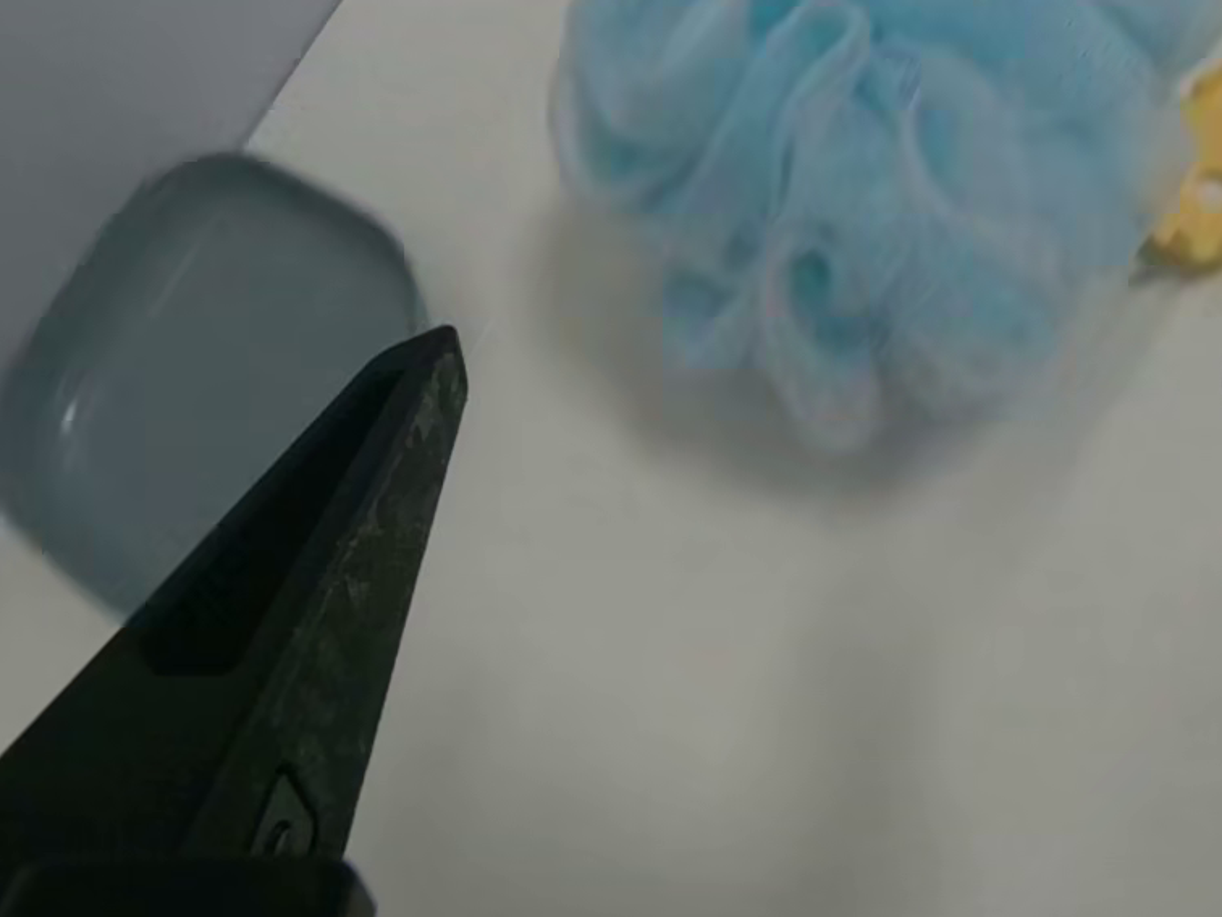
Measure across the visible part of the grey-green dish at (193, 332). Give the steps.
True size ≈ 15.5 cm
Opposite edges: (10, 523), (340, 201)
Size in pixels = √((340 − 10)² + (523 − 201)²) = 461 px
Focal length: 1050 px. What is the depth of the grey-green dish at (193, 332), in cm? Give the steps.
Distance from the camera = focal length × true size ÷ size in pixels = 1050 × 15.5 ÷ 461 = 35.3 cm
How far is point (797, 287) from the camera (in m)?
0.20
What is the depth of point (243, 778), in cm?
6.9
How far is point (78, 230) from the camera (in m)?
0.33
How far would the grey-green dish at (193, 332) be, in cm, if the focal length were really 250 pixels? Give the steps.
Distance from the camera = focal length × true size ÷ size in pixels = 250 × 15.5 ÷ 461 = 8.4 cm
